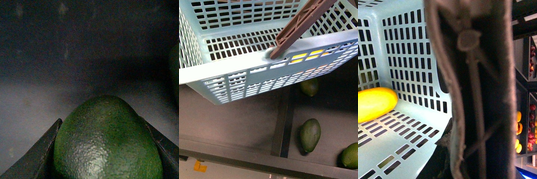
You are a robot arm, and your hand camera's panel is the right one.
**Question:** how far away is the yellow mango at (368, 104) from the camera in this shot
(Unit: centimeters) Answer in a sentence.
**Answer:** Relative to the camera, the yellow mango at (368, 104) sits at a depth of 26.8 cm.

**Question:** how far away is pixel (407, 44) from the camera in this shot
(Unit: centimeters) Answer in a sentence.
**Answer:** Relative to the camera, pixel (407, 44) sits at a depth of 28.2 cm.

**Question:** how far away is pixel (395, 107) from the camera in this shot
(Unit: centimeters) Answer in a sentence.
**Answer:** Relative to the camera, pixel (395, 107) sits at a depth of 32.4 cm.

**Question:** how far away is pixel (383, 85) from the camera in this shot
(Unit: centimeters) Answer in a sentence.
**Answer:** Relative to the camera, pixel (383, 85) sits at a depth of 33.7 cm.

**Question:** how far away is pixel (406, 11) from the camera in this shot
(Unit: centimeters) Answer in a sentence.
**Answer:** Relative to the camera, pixel (406, 11) sits at a depth of 26.1 cm.

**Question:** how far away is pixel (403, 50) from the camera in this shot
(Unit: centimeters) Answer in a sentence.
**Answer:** Relative to the camera, pixel (403, 50) sits at a depth of 29.1 cm.

